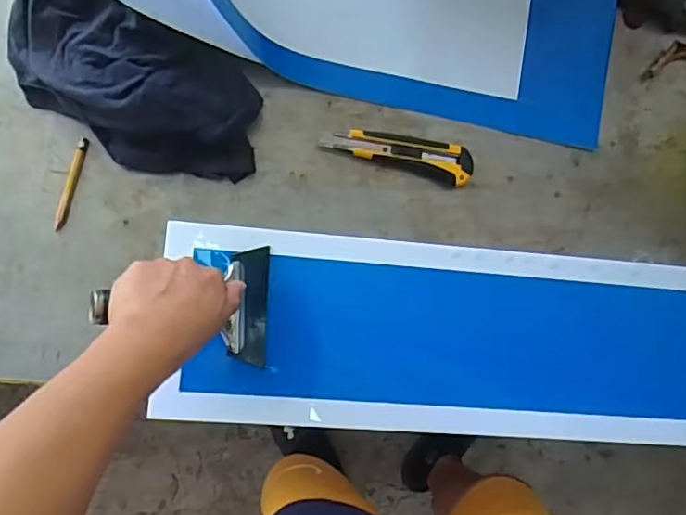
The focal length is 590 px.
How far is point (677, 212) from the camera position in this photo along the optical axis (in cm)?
68.7

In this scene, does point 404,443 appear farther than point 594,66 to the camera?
Yes

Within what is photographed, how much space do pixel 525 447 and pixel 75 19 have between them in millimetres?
1278

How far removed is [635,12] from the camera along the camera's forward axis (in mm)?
686

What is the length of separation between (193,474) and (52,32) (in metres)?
0.989

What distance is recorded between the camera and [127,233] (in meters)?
0.609

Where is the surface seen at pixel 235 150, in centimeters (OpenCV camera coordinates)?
(-11.1, -11.0, 61.1)

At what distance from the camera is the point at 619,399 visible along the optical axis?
79.4cm

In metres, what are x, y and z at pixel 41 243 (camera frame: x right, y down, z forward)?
(-0.304, -0.014, 0.597)

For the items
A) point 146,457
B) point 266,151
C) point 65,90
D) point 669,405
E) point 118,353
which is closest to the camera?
point 118,353

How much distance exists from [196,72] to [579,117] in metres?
0.429

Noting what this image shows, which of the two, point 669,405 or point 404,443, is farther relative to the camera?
point 404,443

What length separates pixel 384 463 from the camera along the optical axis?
4.411 feet

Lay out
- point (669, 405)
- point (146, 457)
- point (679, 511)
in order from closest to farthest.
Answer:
point (669, 405)
point (146, 457)
point (679, 511)

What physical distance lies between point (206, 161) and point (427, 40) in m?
0.285

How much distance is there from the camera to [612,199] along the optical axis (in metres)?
0.670

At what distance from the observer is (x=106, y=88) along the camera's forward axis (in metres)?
0.574

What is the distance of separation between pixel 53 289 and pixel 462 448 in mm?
940

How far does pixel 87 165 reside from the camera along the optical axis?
610mm

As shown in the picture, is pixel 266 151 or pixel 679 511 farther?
pixel 679 511

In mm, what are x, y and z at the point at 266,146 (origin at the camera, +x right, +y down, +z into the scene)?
(-82, -119, 635)

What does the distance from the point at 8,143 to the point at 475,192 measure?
0.493 meters

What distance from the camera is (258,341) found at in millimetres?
596
